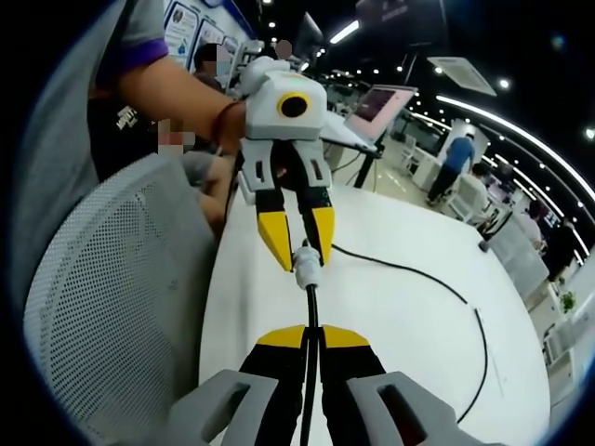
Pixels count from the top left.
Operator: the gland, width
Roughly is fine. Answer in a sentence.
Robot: To grasp the gland, the gripper must open about 2 centimetres.
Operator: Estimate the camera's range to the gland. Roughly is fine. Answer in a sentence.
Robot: The photo places the gland at a depth of 15 centimetres.
